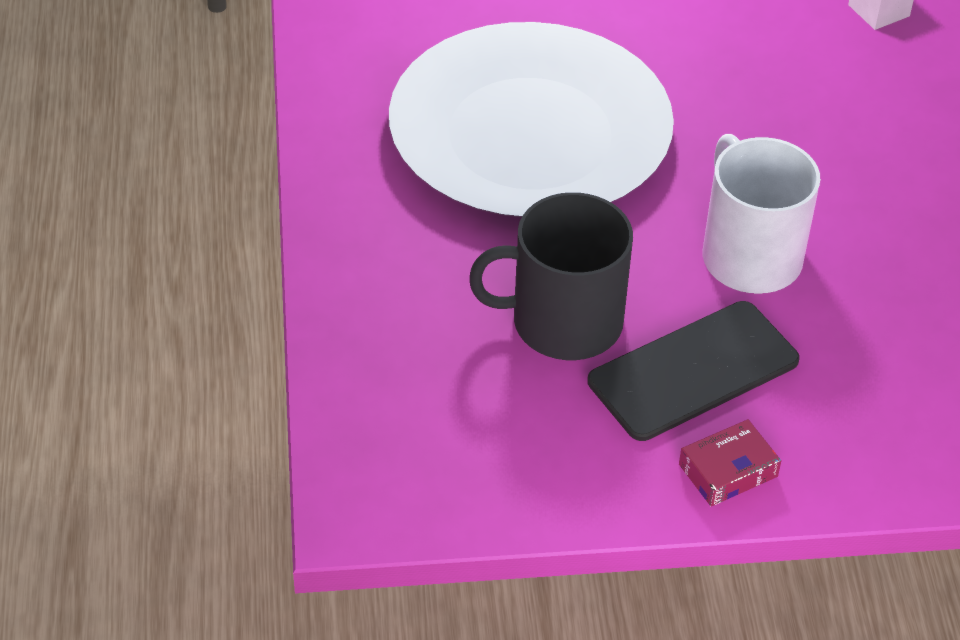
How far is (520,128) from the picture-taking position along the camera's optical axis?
5.735 feet

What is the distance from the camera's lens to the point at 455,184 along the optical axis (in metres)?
1.684

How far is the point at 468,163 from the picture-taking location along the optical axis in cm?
171.8

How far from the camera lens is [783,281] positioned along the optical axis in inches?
64.08

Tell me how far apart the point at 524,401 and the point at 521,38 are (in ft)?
1.331

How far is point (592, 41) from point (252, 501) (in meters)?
0.850

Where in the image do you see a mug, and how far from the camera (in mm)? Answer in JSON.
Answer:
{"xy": [559, 297], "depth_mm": 1526}

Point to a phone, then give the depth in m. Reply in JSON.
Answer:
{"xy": [692, 370], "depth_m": 1.564}

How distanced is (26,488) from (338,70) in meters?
0.853

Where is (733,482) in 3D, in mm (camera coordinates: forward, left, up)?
(1478, -187, -120)

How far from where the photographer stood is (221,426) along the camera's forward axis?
2.477 metres

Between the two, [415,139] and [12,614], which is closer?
[415,139]

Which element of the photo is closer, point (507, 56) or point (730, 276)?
point (730, 276)

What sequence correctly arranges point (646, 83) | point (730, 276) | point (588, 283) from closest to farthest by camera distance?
point (588, 283)
point (730, 276)
point (646, 83)

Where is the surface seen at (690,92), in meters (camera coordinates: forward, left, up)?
(1.789, -0.188, 0.203)

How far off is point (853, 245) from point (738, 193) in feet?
0.352

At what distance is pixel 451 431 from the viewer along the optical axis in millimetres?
1530

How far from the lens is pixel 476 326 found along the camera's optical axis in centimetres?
160.1

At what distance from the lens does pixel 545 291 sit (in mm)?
1528
